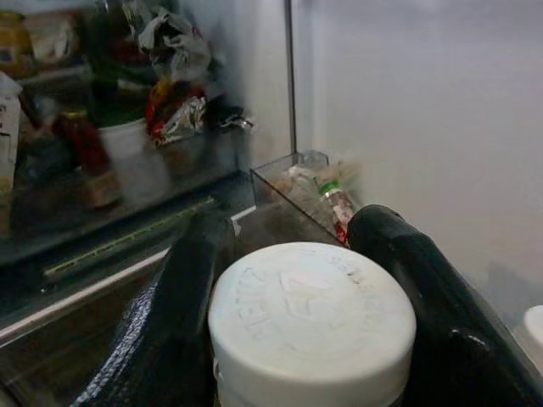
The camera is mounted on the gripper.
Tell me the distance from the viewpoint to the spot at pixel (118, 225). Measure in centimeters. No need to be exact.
Approximately 59 cm.
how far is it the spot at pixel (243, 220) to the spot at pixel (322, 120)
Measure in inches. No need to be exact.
Approximately 9 in.
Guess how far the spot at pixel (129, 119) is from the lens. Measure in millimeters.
Approximately 560 mm.
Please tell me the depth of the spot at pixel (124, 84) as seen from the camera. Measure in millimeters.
Approximately 565 mm.
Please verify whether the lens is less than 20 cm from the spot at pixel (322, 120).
No.
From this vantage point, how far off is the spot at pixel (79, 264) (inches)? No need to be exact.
Approximately 21 in.
